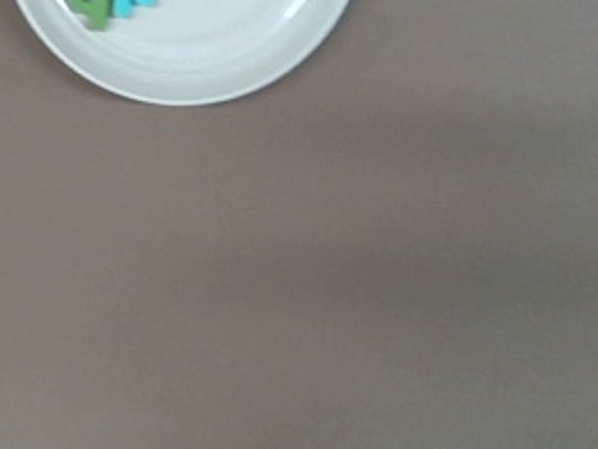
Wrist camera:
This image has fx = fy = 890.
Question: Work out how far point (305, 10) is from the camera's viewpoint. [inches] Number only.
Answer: 19.9

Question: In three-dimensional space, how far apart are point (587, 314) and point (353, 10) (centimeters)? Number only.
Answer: 26.2

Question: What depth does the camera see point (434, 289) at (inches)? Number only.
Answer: 23.6

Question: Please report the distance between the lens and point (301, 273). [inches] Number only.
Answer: 22.7

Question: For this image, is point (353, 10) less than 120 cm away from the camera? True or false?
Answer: True

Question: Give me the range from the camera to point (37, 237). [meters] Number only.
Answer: 0.535

